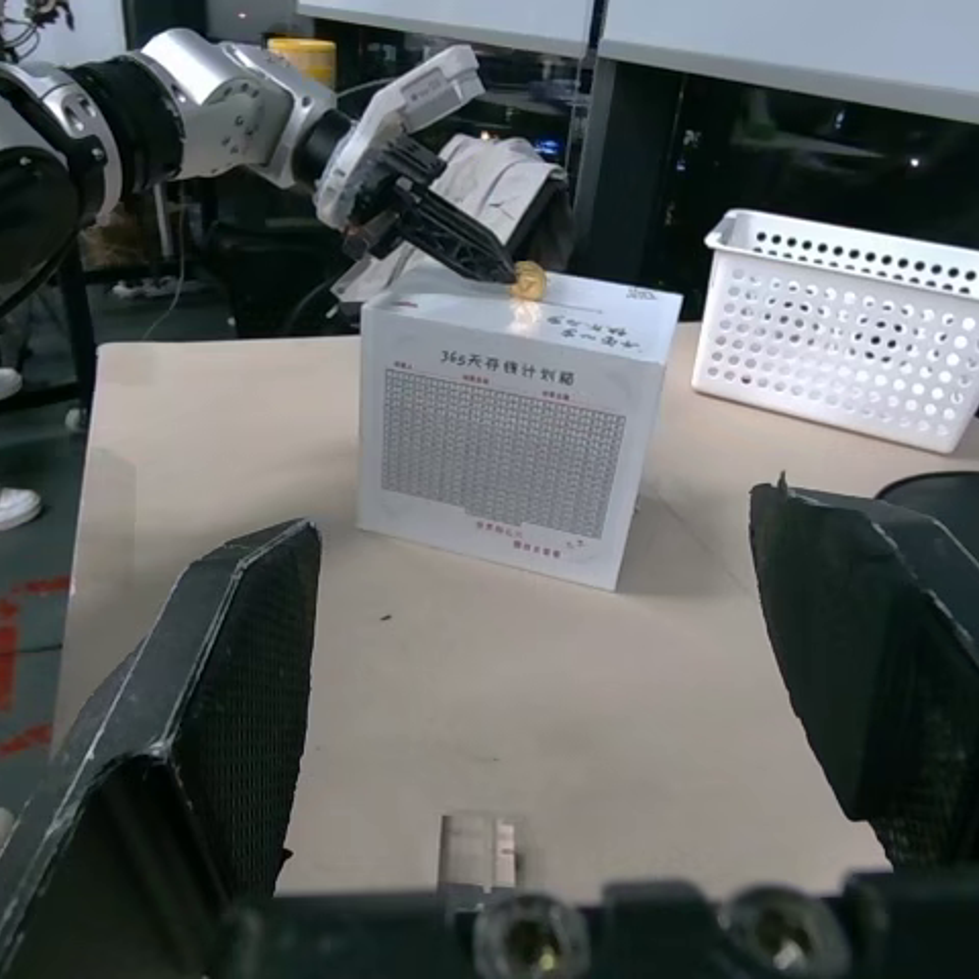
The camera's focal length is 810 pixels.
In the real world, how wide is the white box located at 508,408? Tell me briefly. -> About 0.160 meters across.
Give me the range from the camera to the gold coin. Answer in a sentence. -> I'd say 0.460 meters.
